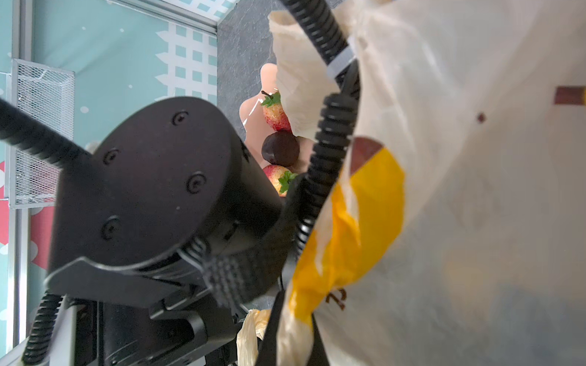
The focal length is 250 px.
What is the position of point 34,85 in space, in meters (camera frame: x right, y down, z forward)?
(-0.519, -0.184, 0.489)

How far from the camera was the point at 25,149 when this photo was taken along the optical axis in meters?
0.078

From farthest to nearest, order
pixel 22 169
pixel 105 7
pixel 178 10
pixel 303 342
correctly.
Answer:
pixel 178 10 > pixel 105 7 > pixel 22 169 > pixel 303 342

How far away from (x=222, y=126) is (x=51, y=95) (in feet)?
2.140

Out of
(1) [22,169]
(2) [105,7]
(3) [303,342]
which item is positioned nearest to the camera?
(3) [303,342]

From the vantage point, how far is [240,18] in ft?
1.953

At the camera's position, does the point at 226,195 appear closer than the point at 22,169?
Yes

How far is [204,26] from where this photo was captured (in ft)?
2.428

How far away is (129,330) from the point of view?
14.0 cm

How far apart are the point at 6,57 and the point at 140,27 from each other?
0.284 metres

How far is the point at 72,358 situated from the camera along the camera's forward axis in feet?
0.502

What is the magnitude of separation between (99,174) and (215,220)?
4.7 cm

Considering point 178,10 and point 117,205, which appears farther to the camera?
point 178,10

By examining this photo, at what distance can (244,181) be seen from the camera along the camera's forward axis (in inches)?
3.22

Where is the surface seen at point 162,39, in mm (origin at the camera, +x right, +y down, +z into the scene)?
(-376, -390, 697)

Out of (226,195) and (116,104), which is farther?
(116,104)

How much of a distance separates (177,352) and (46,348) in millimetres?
93

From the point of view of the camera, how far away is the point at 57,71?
483mm

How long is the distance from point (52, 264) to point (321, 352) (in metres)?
0.083

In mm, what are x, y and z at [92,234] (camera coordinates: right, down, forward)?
(-62, 15, 78)

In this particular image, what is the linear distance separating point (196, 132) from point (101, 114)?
72.3cm

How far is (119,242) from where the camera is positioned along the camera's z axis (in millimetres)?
75

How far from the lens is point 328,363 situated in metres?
0.065
